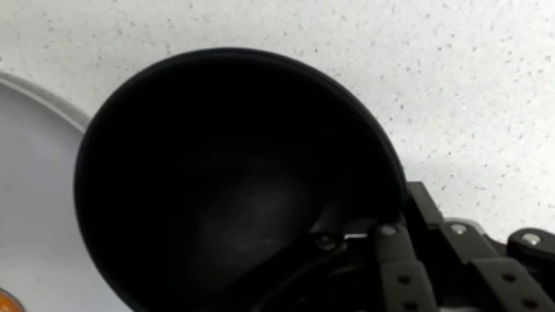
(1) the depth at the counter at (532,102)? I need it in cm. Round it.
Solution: 25
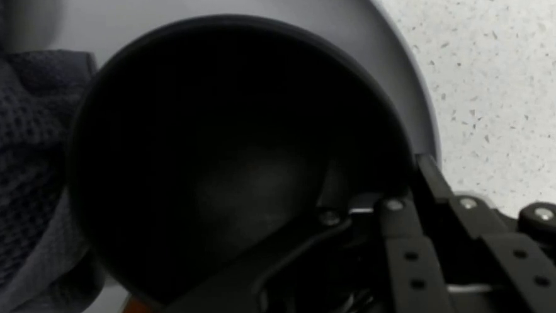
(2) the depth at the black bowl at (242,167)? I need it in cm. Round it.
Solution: 20
